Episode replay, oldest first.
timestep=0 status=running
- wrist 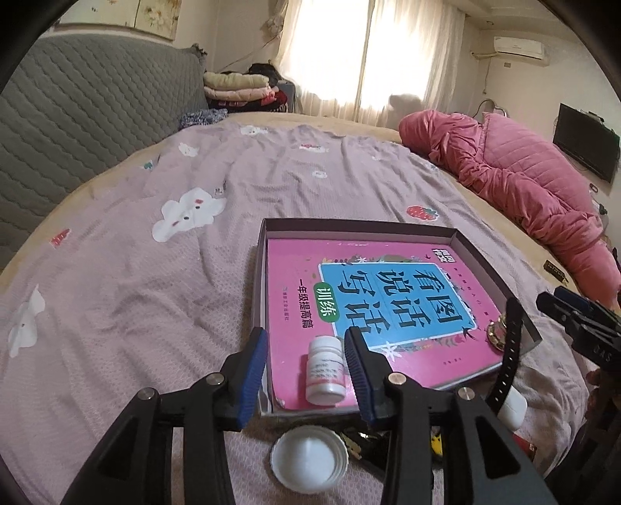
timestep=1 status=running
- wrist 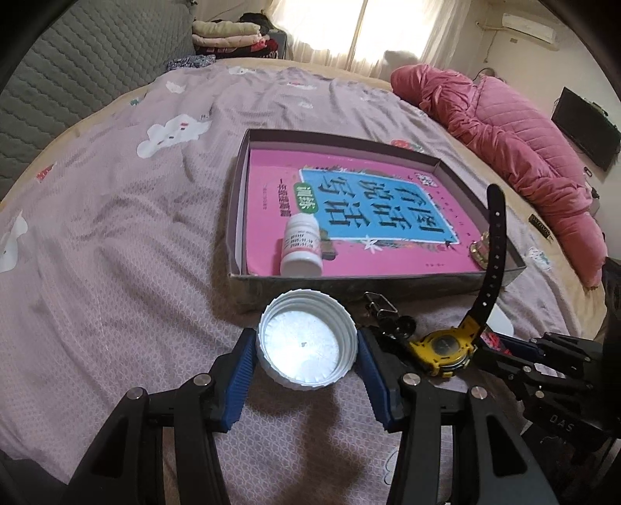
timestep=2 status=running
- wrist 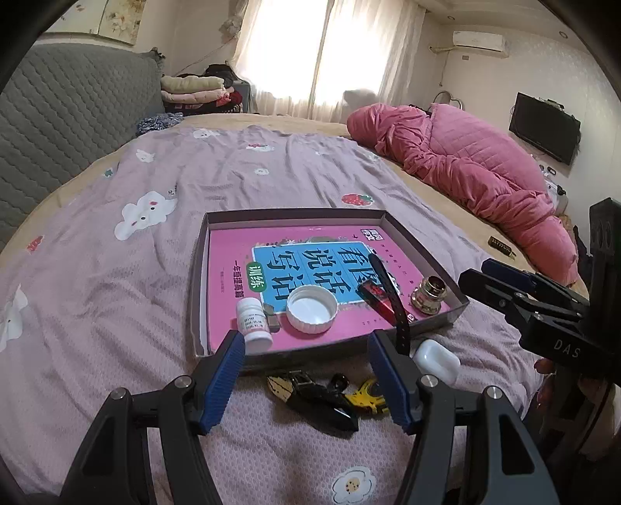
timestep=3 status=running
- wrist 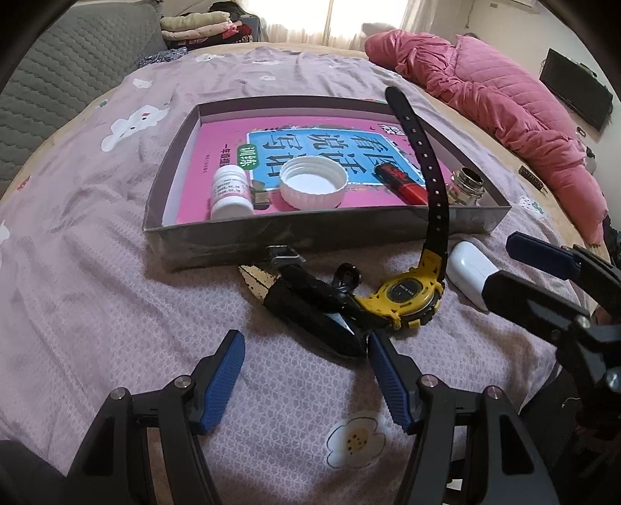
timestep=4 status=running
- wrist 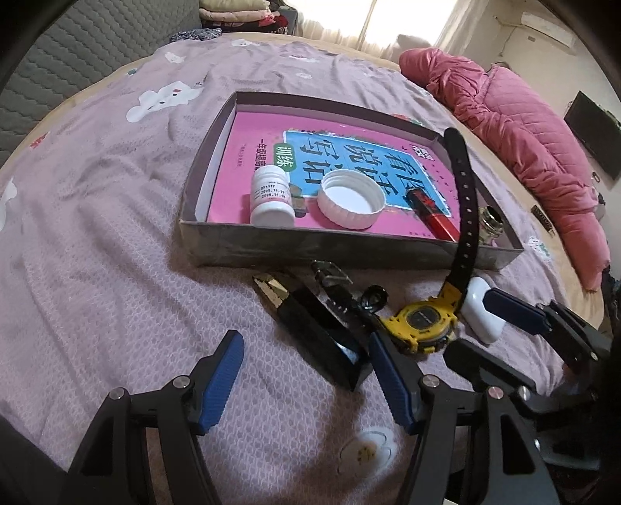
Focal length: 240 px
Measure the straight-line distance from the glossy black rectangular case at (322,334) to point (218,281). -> Around 6.8 centimeters
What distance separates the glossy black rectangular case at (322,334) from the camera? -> Around 12.1 centimeters
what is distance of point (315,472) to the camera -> Around 9.2 centimeters
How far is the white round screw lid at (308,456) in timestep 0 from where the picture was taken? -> Around 12.5 centimeters
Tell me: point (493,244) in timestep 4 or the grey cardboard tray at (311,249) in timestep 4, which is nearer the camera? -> The grey cardboard tray at (311,249) in timestep 4
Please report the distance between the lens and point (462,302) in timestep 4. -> Around 13.5 centimeters
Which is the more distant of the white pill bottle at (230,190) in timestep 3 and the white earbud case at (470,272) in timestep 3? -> The white earbud case
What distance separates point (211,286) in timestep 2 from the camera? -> Around 25.0 centimeters
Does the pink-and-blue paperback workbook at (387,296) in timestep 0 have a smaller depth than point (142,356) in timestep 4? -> No
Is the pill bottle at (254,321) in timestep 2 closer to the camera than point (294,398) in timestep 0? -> No
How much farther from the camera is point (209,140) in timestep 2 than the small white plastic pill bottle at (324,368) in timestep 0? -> 51.6 centimeters
